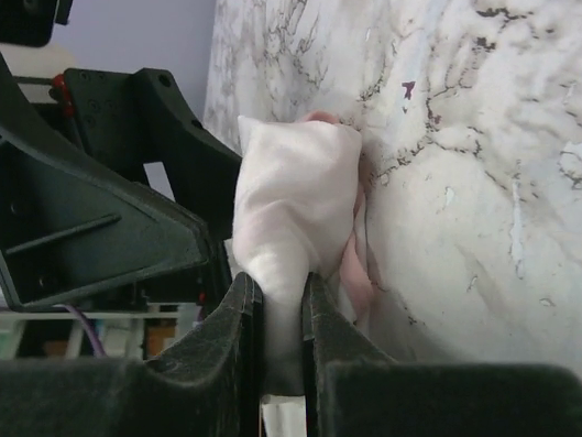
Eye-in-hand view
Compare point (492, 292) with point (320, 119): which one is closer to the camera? Point (492, 292) is closer to the camera.
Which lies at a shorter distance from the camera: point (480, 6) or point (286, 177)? Point (480, 6) is closer to the camera.
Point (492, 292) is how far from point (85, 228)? My estimate is 5.3 inches.
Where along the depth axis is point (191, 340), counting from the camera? Approximately 3.4 inches.
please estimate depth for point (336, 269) Roughly 5.5 inches from the viewpoint.
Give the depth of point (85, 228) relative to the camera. Estimated at 6.1 inches.
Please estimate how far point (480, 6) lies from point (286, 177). Around 2.7 inches.
